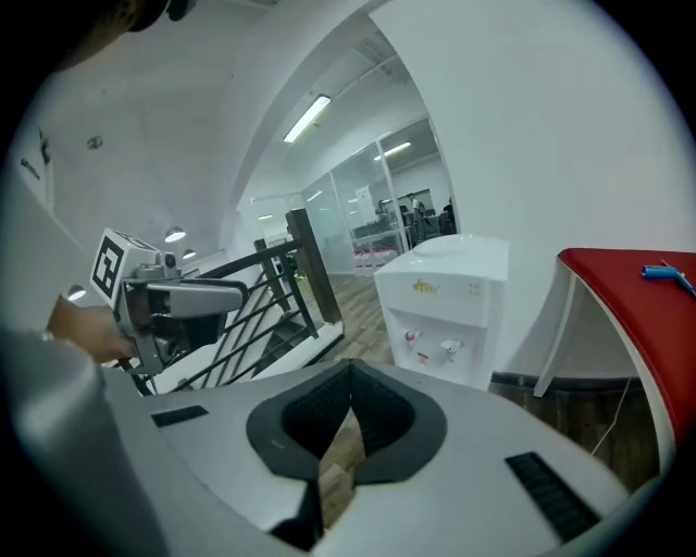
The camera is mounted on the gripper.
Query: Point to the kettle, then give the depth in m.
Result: No kettle visible
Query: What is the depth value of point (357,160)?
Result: 2.60 meters
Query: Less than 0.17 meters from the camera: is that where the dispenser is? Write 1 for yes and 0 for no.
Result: 0
